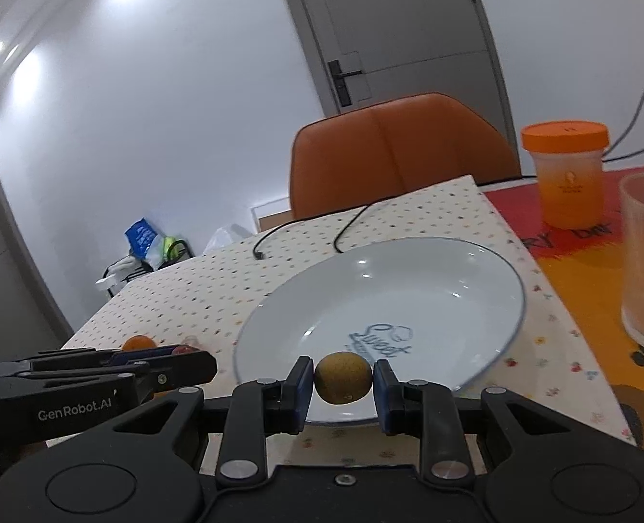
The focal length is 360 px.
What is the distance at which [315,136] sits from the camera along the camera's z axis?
0.686 m

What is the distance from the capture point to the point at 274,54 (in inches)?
60.63

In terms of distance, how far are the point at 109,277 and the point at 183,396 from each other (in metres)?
2.261

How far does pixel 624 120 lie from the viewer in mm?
632

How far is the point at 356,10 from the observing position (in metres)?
1.387

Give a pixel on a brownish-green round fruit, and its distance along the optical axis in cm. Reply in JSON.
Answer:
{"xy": [343, 377], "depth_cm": 12.3}

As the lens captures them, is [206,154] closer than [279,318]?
No

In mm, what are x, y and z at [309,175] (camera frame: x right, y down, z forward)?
(-23, -161, 659)

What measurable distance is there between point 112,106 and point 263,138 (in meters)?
1.001

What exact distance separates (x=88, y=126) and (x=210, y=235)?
1112mm

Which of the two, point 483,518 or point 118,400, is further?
point 118,400

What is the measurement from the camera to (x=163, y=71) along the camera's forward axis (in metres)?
1.623

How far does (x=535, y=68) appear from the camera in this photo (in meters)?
1.045

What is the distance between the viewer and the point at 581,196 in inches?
11.63

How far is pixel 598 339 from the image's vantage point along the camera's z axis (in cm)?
18.5

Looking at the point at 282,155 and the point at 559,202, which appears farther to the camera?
the point at 282,155

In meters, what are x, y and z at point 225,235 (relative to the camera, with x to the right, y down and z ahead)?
(-0.499, -0.138, 1.816)
